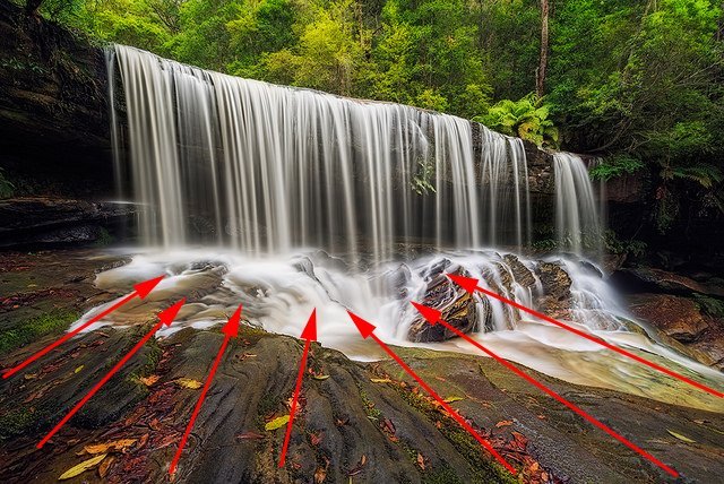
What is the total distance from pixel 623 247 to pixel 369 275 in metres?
11.4

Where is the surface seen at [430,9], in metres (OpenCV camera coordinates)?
(3.26, -11.07, 15.16)

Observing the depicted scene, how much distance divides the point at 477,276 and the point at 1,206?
32.0 feet

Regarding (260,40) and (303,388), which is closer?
(303,388)

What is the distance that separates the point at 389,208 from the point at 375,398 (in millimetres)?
8671

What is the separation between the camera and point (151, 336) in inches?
120

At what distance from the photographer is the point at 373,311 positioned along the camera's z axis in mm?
7270

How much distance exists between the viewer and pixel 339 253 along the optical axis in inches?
406

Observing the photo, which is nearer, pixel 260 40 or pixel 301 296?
pixel 301 296

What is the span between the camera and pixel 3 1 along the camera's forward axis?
563 cm

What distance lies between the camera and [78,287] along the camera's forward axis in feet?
15.1

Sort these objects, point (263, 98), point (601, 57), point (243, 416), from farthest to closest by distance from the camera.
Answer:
point (601, 57), point (263, 98), point (243, 416)

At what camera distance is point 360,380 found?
2.85 meters

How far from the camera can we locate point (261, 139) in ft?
29.8

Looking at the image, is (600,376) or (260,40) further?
(260,40)

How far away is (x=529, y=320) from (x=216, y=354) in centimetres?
681

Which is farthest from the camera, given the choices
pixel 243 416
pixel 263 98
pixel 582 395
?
pixel 263 98

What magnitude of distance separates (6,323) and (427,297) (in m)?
6.18

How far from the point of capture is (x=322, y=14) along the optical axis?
14.8 m

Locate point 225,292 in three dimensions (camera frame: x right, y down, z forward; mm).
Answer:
(-2293, 847, 5355)

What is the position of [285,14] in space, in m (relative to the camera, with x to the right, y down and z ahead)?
(-3.93, -11.73, 16.38)

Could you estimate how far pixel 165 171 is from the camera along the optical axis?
816 centimetres

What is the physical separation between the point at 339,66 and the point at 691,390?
592 inches
